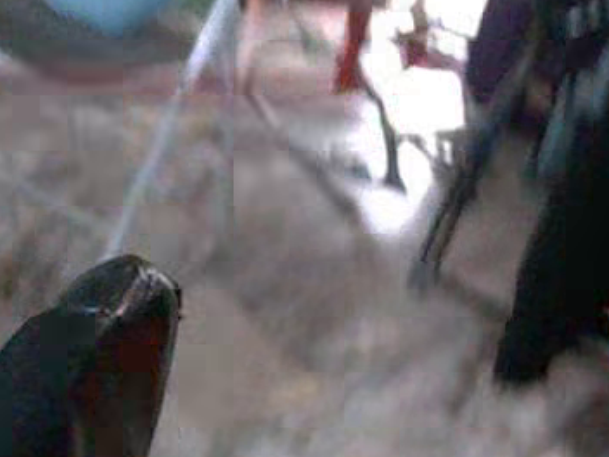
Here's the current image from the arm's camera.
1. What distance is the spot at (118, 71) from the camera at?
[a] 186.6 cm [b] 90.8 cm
b
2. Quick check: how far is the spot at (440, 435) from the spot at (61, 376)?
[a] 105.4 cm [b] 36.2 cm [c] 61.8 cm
a
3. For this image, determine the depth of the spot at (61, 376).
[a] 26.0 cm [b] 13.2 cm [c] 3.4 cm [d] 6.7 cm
d
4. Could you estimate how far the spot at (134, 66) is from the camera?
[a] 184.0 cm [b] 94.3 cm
b
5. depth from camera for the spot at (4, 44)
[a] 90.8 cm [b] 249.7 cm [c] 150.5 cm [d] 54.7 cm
a
